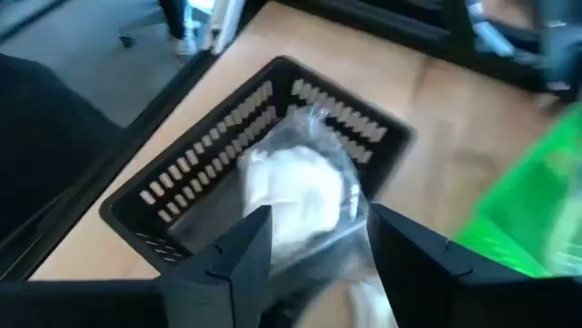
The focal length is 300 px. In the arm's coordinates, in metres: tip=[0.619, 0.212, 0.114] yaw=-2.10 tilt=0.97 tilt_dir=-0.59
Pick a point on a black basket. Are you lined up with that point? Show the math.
Black basket: pixel (178, 179)
Spot straight below the gripper: (309, 256)
Gap right in the image: about -0.076 m
Gap up in the image: about 0.045 m
Image right, in the arm's axes = (cos(yaw), sin(yaw)) = (cos(-2.10), sin(-2.10)) = (-0.505, -0.863)
Image up, in the arm's axes = (-sin(yaw), cos(yaw)) = (0.863, -0.505)
Move = gap right * image right + gap up * image up = -0.076 * (-0.505, -0.863) + 0.045 * (0.863, -0.505) = (0.077, 0.043) m
New position = tip + move = (0.619, 0.212) + (0.077, 0.043) = (0.696, 0.255) m
Distance to move = sqrt(0.077^2 + 0.043^2) = 0.088 m
Lined up (within 0.02 m)? 0.088 >= 0.02, so no
